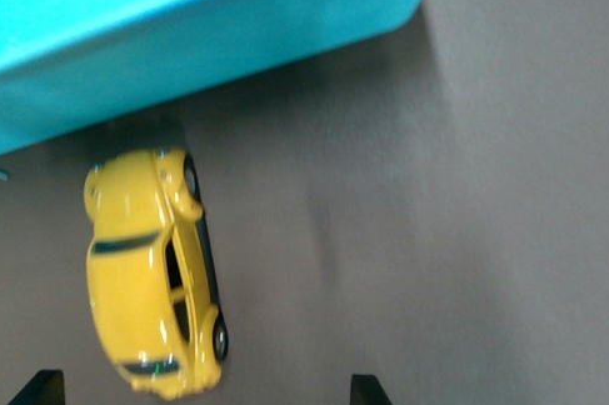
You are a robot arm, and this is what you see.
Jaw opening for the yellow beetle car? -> 54 millimeters
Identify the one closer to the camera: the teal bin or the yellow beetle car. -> the teal bin
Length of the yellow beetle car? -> 106 millimeters
